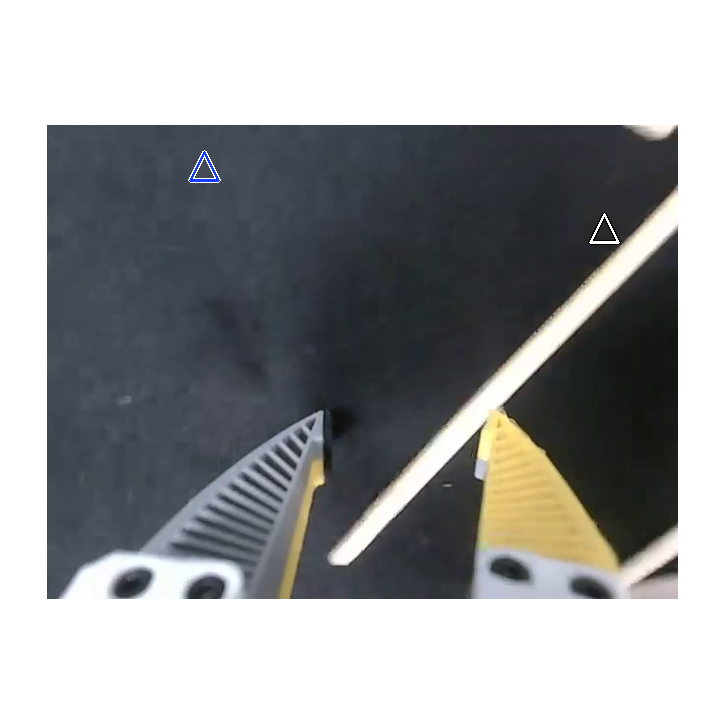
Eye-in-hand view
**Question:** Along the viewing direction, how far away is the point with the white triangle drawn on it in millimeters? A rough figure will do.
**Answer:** From the lens, the point with the white triangle drawn on it is about 105 millimeters away.

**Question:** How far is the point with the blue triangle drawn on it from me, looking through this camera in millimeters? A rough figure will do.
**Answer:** Along the camera's viewing axis, the point with the blue triangle drawn on it is 101 millimeters out.

